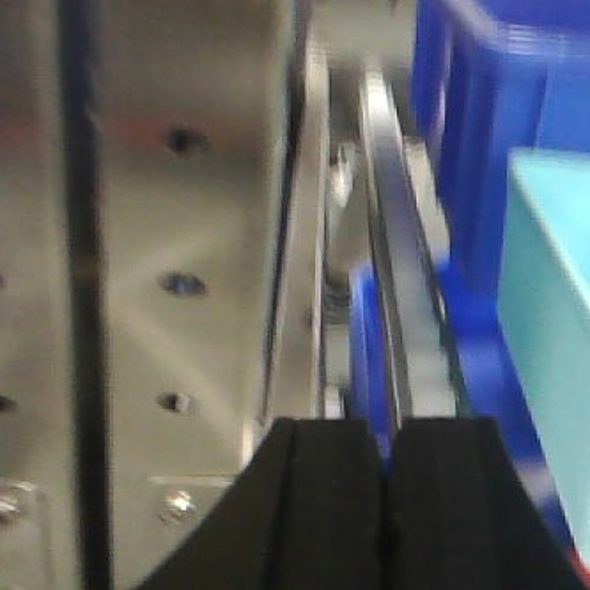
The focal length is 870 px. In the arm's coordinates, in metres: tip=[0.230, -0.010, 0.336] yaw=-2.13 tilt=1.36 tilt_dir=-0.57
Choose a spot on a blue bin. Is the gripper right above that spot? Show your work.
Blue bin: at (551, 68)
Going straight down, the gripper lands at: (370, 445)
Offset right in the picture: about 0.114 m
Offset up in the picture: about 0.370 m
Picture right, in the arm's axes = (cos(yaw), sin(yaw)) = (cos(-2.13), sin(-2.13)) = (-0.531, -0.848)
Picture up, in the arm's axes = (-sin(yaw), cos(yaw)) = (0.848, -0.531)
Move = offset right * picture right + offset up * picture up = 0.114 * (-0.531, -0.848) + 0.370 * (0.848, -0.531) = (0.253, -0.293) m
New position = tip + move = (0.230, -0.010) + (0.253, -0.293) = (0.483, -0.303) m
Distance to move = sqrt(0.253^2 + (-0.293)^2) = 0.387 m
Lined up (within 0.02 m)? 0.387 >= 0.02, so no
